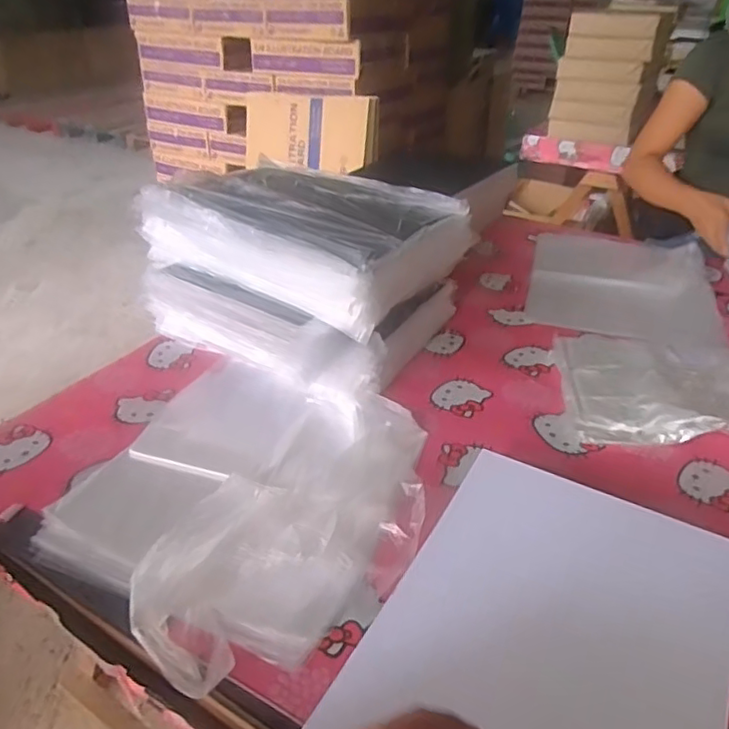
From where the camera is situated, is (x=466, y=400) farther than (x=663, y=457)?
Yes

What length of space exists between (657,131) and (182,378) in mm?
1151

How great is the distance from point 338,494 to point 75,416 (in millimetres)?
391

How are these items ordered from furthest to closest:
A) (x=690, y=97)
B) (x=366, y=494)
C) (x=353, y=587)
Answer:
(x=690, y=97) > (x=366, y=494) > (x=353, y=587)

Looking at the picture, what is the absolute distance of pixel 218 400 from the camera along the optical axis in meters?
0.848

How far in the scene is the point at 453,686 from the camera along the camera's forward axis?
18.15 inches

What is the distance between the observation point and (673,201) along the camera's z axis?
1328mm

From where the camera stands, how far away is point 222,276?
0.871 metres

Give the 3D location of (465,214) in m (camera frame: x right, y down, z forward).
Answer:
(0.151, -0.225, 0.922)

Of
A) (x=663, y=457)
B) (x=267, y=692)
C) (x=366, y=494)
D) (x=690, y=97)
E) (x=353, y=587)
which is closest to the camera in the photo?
(x=267, y=692)

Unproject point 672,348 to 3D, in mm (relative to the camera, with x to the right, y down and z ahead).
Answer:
(474, -25, 948)

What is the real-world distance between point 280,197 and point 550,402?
0.502 metres

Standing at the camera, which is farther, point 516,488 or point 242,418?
point 242,418

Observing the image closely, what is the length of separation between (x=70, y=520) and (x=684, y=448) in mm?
735

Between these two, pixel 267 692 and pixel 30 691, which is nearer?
pixel 267 692

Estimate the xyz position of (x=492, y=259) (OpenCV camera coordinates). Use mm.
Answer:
(268, -220, 1288)

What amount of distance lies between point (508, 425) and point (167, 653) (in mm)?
500

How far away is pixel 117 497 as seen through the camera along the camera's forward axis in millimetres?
682

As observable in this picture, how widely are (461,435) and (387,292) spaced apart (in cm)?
20.8

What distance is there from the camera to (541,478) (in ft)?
2.096

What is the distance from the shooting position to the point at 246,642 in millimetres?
532

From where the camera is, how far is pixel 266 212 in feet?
2.805

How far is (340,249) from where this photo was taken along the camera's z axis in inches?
29.92
